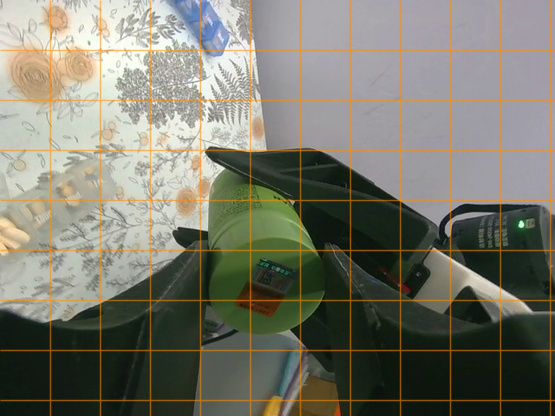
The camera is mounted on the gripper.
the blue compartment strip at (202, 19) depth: 43 cm.
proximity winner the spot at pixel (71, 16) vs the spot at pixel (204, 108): The spot at pixel (71, 16).
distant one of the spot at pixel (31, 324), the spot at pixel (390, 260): The spot at pixel (390, 260).
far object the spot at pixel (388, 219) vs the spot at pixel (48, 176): The spot at pixel (48, 176).
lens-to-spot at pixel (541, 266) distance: 19 cm.
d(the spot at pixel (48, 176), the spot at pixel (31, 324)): 31 cm.
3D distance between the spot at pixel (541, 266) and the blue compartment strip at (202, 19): 43 cm.
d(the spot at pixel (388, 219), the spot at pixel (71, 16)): 33 cm.
